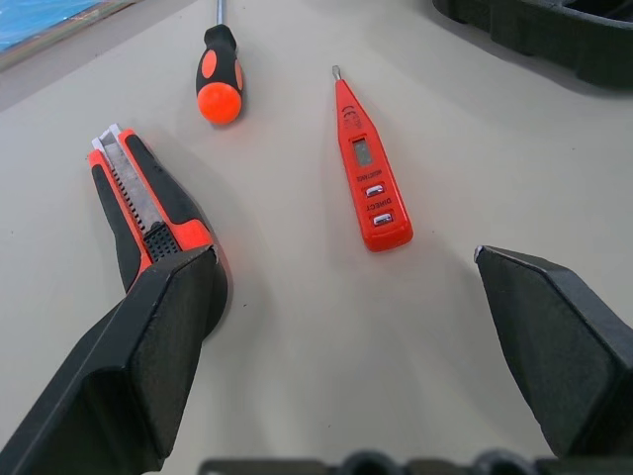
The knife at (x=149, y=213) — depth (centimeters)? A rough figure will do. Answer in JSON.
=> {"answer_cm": 16}
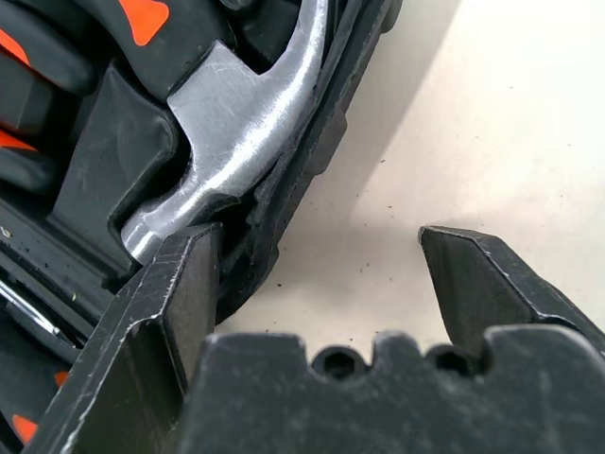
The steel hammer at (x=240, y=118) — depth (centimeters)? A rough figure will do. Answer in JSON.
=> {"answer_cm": 9}
